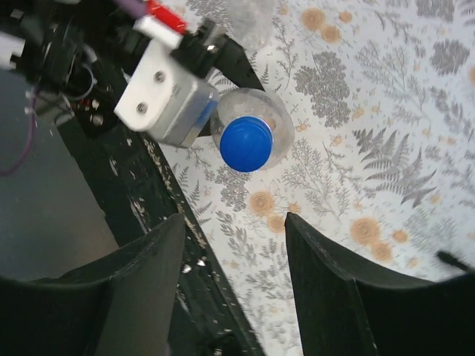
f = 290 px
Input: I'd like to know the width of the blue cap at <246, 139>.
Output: 28 mm
